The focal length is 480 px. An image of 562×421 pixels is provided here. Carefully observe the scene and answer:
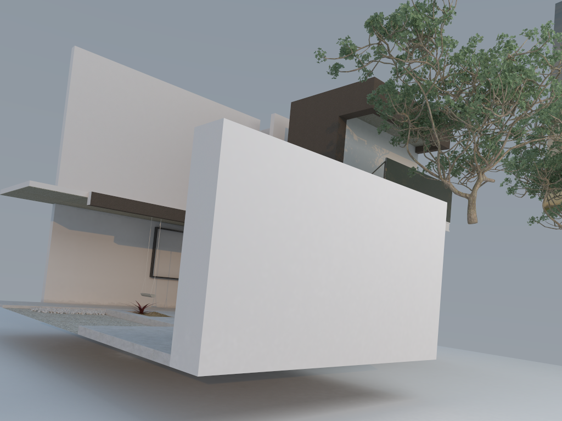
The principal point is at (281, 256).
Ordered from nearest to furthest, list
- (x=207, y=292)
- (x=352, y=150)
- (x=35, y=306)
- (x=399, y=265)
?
(x=207, y=292) < (x=399, y=265) < (x=35, y=306) < (x=352, y=150)

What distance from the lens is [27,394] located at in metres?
5.57

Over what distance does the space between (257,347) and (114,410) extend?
5.99 ft

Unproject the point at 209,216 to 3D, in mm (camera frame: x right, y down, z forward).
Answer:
(-652, -367, 4445)

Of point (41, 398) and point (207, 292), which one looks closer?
point (207, 292)

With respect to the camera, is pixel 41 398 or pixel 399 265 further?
pixel 399 265

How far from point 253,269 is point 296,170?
3.88 feet

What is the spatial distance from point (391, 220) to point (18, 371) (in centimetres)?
549

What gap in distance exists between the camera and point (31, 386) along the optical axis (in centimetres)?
598

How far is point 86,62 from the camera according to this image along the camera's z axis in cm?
1112

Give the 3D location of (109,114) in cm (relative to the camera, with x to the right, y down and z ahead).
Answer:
(-407, -336, 1151)

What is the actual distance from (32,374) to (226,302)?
148 inches

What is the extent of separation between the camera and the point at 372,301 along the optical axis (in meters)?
6.07

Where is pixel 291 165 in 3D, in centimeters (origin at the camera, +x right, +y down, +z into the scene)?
(11, -95, 506)

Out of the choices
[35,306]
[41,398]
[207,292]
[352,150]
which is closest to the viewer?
[207,292]

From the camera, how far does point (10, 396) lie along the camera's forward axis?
5434 millimetres

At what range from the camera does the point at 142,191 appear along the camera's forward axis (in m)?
12.1

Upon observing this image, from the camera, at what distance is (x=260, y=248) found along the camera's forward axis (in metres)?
4.79

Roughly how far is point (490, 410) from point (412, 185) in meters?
6.40

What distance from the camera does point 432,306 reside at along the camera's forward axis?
23.2ft

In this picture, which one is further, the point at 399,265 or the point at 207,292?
the point at 399,265

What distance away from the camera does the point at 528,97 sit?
332 inches

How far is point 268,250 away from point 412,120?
5535mm
